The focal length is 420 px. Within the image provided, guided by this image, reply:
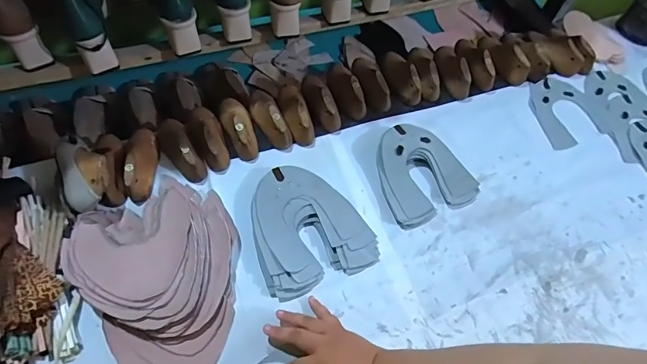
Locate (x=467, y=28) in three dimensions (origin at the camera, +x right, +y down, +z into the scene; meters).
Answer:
(0.404, -0.430, 1.169)

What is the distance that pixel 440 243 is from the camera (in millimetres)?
676

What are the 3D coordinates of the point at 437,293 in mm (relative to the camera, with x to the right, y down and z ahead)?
(174, 171, 640)

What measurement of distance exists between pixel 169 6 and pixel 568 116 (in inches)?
29.96

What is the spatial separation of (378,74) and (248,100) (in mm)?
246

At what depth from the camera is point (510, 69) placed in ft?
2.826

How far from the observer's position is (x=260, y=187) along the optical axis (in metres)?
0.682

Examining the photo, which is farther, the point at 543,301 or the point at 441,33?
the point at 441,33

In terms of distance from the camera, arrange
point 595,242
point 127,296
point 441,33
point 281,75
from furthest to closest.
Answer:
1. point 441,33
2. point 281,75
3. point 595,242
4. point 127,296

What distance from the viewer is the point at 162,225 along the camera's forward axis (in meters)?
0.620

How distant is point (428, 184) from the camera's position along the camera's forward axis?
73.4cm

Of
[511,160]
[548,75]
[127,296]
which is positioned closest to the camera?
[127,296]

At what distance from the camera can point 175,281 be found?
572 millimetres

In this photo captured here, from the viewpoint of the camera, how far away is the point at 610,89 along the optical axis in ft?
2.869

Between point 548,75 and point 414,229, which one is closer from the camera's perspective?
point 414,229

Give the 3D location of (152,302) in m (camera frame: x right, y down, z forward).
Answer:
(-0.227, 0.160, 0.556)

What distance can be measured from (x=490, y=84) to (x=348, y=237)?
1.461ft

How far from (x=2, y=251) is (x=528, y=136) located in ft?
2.882

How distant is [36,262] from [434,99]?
710mm

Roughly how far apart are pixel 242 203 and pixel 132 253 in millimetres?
177

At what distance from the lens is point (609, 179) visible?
2.528 ft

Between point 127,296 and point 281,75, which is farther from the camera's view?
point 281,75

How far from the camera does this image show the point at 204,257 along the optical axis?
0.603 m
